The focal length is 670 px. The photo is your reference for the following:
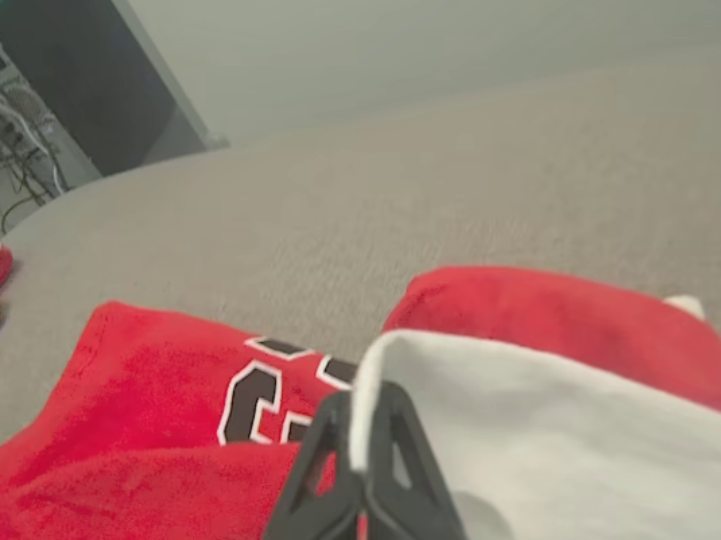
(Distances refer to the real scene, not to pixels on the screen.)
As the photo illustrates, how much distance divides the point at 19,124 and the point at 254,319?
1430 millimetres

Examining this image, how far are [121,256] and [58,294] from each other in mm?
52

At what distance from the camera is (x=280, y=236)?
399 millimetres

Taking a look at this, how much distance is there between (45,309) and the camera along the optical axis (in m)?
0.46

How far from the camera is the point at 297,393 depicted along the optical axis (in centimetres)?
25.2

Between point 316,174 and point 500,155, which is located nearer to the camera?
point 500,155

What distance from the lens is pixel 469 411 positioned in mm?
133

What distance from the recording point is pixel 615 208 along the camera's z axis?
0.30 meters

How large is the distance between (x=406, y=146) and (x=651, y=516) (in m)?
0.32

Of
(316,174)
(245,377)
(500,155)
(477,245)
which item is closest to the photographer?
(245,377)

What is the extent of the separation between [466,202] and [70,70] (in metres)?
1.48

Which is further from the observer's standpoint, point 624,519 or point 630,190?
point 630,190

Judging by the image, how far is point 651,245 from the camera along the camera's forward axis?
0.890 feet

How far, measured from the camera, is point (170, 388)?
0.28m

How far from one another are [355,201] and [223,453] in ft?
0.67

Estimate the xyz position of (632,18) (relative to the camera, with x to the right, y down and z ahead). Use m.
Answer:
(0.254, -0.234, 0.656)

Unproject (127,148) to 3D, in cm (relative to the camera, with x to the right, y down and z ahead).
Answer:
(-58.5, -29.7, 170.8)

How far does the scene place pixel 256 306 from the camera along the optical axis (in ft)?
1.16

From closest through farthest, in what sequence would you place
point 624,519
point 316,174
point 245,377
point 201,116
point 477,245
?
point 624,519 < point 245,377 < point 477,245 < point 316,174 < point 201,116

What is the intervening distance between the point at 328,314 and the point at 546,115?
0.582 feet

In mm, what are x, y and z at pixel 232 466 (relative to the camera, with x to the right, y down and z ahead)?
(-44, 67, 220)

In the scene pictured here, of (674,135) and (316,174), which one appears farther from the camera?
(316,174)

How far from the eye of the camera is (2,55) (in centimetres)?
142.8
